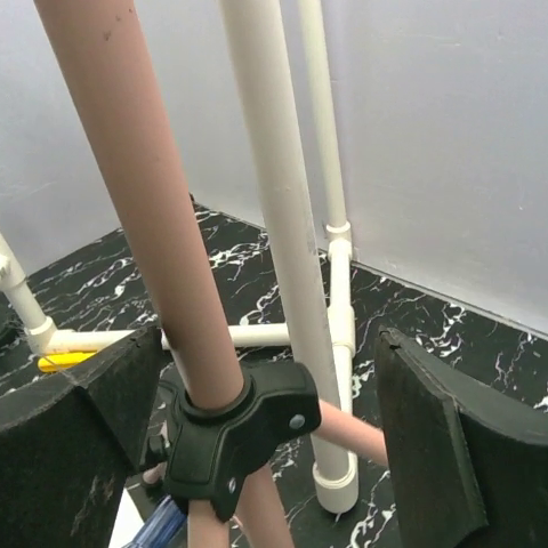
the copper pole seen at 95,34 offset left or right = 3 cm to the left
